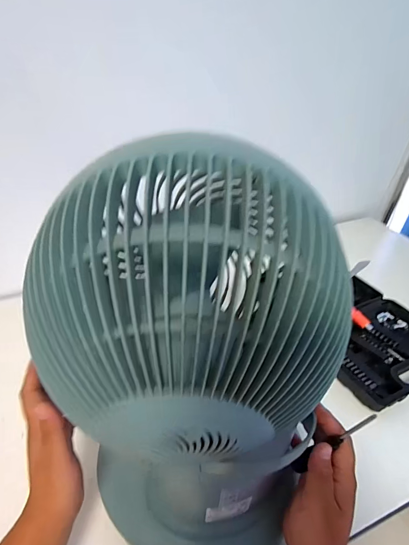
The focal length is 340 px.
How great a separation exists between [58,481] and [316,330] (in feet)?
0.79

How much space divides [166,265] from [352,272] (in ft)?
1.77

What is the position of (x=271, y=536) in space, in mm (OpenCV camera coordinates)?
(69, 272, 296)

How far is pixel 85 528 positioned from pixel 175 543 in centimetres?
11.3

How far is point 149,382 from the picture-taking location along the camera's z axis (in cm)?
20.0

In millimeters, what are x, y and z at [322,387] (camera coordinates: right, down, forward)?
(86, 87, 236)

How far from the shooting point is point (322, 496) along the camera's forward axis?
250mm

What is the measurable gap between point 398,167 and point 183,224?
3.062 feet

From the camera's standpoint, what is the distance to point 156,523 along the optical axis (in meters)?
0.29

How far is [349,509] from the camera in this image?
0.26 metres

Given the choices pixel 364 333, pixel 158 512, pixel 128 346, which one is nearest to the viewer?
pixel 128 346

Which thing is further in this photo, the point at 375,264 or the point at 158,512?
the point at 375,264

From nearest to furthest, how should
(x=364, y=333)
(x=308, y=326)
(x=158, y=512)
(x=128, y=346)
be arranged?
(x=128, y=346), (x=308, y=326), (x=158, y=512), (x=364, y=333)

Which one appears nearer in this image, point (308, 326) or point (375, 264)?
point (308, 326)

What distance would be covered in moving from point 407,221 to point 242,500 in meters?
1.07

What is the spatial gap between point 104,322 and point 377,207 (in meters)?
1.01

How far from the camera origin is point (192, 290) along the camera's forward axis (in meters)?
0.24

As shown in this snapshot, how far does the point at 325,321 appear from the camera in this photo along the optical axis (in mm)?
251

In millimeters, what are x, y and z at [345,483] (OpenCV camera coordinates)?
(121, 181, 257)

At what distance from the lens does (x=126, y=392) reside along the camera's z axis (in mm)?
196

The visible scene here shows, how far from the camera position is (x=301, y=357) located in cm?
24.1

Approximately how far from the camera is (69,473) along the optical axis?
0.25 meters
